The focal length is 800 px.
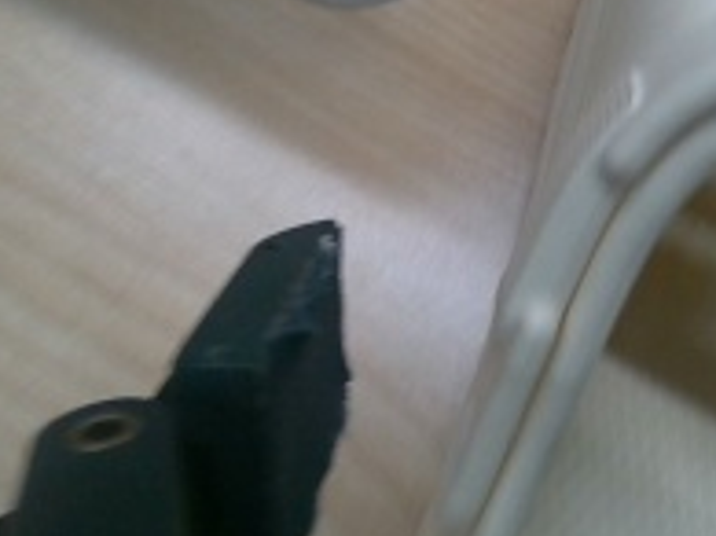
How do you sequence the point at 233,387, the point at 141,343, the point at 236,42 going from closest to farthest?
1. the point at 233,387
2. the point at 141,343
3. the point at 236,42

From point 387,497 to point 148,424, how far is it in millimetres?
109

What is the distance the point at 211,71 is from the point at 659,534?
15.2 cm

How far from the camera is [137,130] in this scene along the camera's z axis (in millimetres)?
205

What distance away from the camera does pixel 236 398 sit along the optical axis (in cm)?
7.2

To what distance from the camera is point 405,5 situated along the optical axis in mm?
207

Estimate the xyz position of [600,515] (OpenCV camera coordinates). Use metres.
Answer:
(0.051, 0.052, 0.164)

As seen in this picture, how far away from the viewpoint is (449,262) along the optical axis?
18.5 centimetres

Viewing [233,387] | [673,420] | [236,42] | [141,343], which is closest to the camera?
[233,387]

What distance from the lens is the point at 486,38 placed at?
201 mm

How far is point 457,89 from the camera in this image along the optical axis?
198 mm

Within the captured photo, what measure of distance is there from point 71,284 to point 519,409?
13.1cm

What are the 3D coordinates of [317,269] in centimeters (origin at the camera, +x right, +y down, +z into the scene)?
(-0.4, 0.0, 9.1)

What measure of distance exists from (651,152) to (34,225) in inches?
6.16

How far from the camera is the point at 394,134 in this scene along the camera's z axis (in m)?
0.196

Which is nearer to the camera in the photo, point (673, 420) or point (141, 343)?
point (673, 420)

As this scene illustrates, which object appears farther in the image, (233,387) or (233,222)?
(233,222)

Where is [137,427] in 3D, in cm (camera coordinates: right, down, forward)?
(-1.8, 1.3, 7.1)

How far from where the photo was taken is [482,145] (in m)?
0.192

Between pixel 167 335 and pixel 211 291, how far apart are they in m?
0.014

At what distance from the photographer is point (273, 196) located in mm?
195

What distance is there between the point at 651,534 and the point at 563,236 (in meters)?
0.100

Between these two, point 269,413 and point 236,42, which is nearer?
point 269,413
